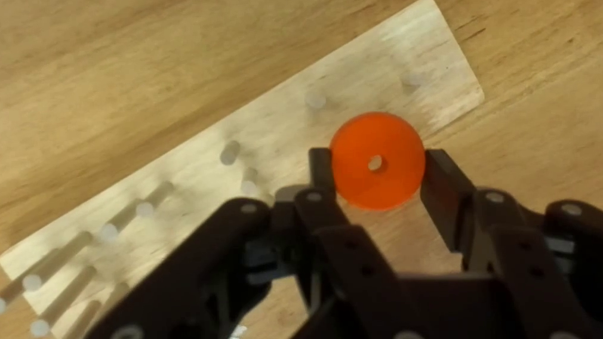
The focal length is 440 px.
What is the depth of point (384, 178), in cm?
16.7
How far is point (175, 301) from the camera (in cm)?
8.6
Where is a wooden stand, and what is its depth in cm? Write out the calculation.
Position in the image: (436, 59)
Edge pixels: (31, 306), (459, 47)
Size in pixels = sqrt((459 - 31)^2 + (306 - 47)^2) = 500 px
Real size: about 21.4 cm
Depth = focal length * real size / size in pixels = 440 * 21.4 / 500 = 18.8 cm
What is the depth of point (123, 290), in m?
0.19
